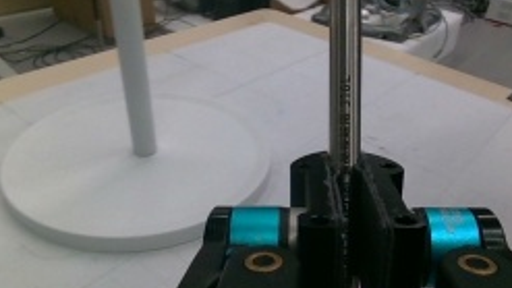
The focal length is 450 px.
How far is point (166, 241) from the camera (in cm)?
30.0
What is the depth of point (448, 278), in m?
0.069
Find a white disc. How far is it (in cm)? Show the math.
Location: (104, 199)
Opposite edges: (1, 173), (266, 173)
Size in pixels = 266 - 1 = 265 px
Physical size: about 19.6 cm
Distance = focal length * physical size / size in pixels = 450 * 19.6 / 265 = 33.3 cm
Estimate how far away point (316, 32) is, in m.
0.680
